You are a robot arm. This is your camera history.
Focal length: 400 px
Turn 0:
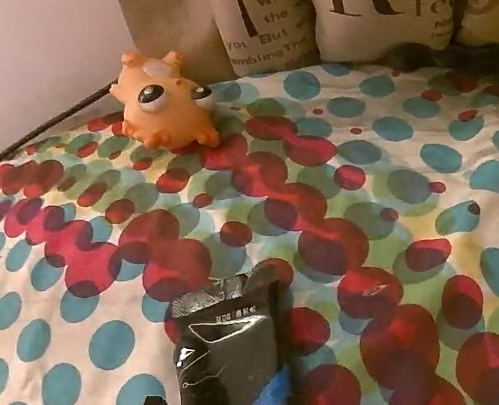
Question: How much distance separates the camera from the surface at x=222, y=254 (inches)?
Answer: Approximately 7.3 in

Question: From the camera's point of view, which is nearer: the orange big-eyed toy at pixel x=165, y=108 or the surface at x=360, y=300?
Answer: The surface at x=360, y=300

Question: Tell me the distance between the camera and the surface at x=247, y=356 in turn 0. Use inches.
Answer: Approximately 4.7 in

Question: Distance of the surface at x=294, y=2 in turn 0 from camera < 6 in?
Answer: No

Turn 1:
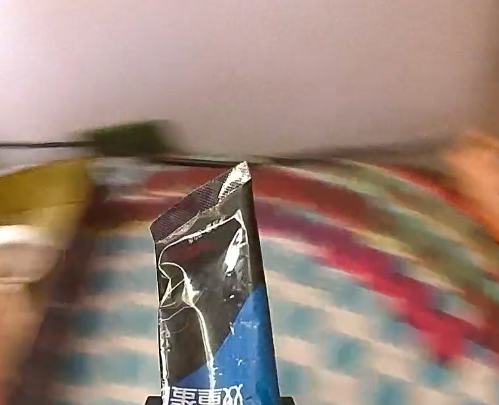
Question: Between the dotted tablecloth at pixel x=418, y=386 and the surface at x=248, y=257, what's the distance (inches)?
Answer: Approximately 5.4 in

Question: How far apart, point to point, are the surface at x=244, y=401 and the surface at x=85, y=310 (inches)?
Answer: Approximately 7.9 in

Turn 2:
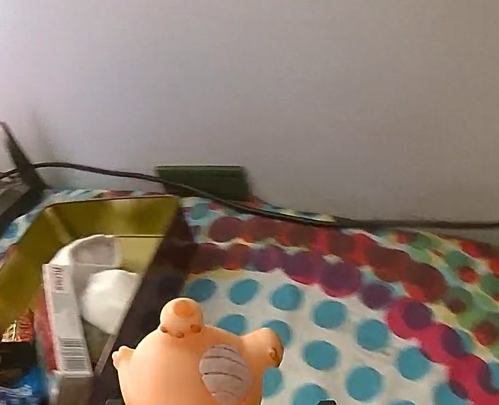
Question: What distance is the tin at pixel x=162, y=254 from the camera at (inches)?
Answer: Approximately 10.9 in

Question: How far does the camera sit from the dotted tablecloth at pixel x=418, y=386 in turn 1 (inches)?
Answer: Approximately 7.2 in

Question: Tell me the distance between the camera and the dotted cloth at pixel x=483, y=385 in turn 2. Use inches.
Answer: Approximately 7.9 in

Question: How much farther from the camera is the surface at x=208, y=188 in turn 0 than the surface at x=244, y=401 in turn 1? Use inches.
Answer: 5.0 in

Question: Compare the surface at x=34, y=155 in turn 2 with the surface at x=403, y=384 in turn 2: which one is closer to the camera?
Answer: The surface at x=403, y=384 in turn 2

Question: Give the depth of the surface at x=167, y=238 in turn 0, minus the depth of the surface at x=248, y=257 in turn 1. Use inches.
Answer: 3.4 in

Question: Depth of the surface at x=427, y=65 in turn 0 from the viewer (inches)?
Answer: Approximately 10.2 in

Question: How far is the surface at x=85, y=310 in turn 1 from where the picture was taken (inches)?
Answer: Approximately 10.0 in

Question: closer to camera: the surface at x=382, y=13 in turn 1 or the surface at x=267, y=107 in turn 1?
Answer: The surface at x=382, y=13 in turn 1

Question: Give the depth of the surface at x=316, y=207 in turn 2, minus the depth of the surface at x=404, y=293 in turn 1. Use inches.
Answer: 5.6 in

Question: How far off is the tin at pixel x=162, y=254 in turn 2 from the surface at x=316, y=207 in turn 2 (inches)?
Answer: Approximately 6.1 in

